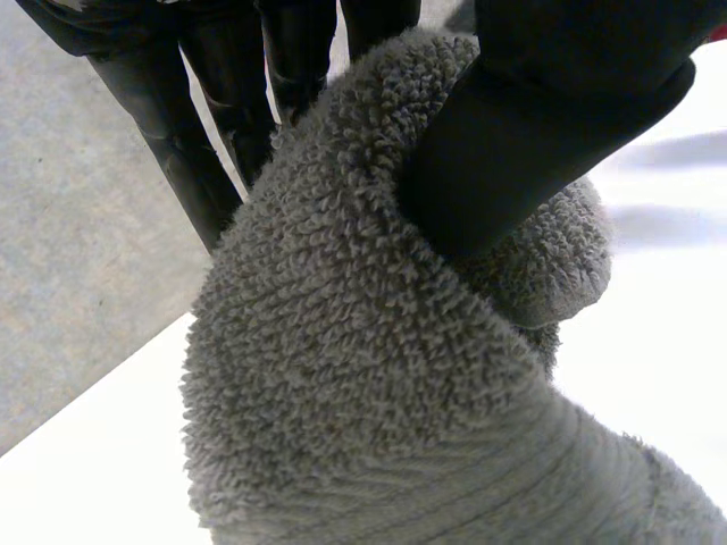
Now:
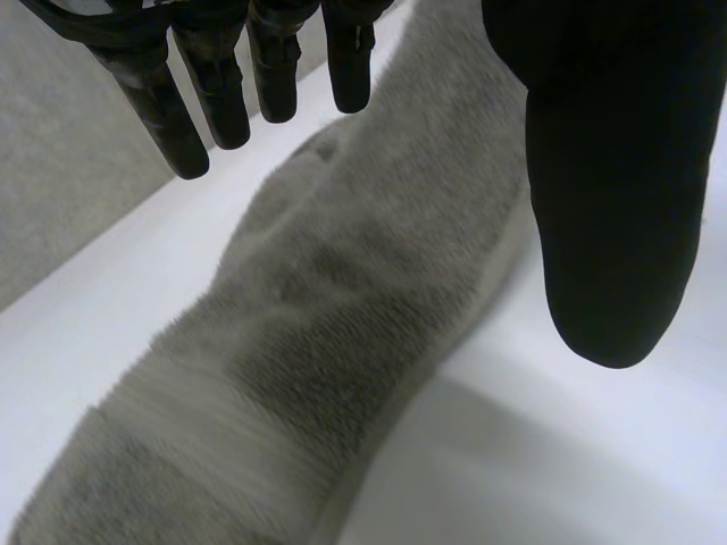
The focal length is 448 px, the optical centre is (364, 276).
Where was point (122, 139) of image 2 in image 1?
[198, 244]
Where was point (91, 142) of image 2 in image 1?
[175, 247]
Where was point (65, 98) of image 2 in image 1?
[159, 215]
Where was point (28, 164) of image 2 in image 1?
[128, 266]
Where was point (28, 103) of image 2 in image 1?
[133, 221]
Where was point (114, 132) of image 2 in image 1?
[192, 239]
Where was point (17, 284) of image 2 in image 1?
[108, 361]
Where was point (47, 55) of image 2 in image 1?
[150, 184]
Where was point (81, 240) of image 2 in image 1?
[159, 325]
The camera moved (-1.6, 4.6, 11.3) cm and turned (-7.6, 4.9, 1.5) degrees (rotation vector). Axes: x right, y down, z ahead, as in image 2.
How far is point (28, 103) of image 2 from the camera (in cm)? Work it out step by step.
Same point in image 1: (133, 221)
Lens distortion: small
Without the rotation = (133, 221) rotated by (7.6, -4.9, -1.5) degrees = (73, 162)
Parallax in y = 162 - 103 = 59 px
Pixels from centre = 162 - 276 = -114 px
Depth = (focal length · move down - pixels from centre · move ahead) / parallax = (448 · 4.6 - (-114) · 11.3) / 59 = (2060.8 - (-1288.2)) / 59 = 3349 / 59 = 56.8 cm
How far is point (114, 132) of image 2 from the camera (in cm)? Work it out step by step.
Same point in image 1: (192, 239)
Lens distortion: small
Without the rotation = (192, 239) rotated by (7.6, -4.9, -1.5) degrees = (141, 181)
Parallax in y = 181 - 132 = 49 px
Pixels from centre = 181 - 276 = -95 px
Depth = (focal length · move down - pixels from centre · move ahead) / parallax = (448 · 4.6 - (-95) · 11.3) / 49 = (2060.8 - (-1073.5)) / 49 = 3134.3 / 49 = 64.0 cm
